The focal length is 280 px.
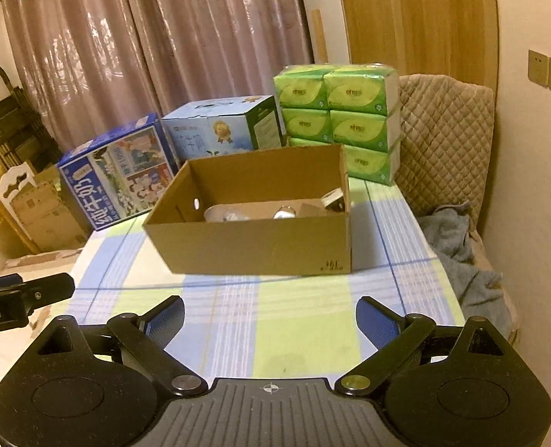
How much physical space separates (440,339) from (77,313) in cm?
63.5

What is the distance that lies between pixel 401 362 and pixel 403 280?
39.7 centimetres

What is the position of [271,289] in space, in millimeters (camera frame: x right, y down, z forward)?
(-6, 107, 458)

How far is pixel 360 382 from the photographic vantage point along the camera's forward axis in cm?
5.6

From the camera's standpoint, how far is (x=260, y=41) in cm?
122.8

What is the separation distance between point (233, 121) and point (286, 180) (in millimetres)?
165

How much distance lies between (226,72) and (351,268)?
4.308 feet

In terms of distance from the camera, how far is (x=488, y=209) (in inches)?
32.73

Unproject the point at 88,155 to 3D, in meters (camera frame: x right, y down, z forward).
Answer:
(-0.436, -0.162, 0.558)

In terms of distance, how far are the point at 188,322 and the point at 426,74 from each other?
32.20 inches

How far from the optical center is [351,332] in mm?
371

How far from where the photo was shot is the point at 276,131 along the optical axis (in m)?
0.655

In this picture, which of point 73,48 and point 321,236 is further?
point 73,48

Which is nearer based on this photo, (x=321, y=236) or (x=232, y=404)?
(x=232, y=404)

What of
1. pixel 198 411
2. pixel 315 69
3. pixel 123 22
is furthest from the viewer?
pixel 123 22

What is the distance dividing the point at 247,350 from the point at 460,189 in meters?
0.781

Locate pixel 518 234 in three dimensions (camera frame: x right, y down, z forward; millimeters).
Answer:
(768, 28, 668)

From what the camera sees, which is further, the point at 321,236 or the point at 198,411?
the point at 321,236

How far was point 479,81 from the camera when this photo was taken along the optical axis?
0.621 meters

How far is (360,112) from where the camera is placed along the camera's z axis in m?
0.528

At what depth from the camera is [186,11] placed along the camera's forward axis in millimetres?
1159

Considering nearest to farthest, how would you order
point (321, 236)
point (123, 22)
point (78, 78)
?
point (321, 236) < point (123, 22) < point (78, 78)

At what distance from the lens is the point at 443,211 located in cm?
78.3
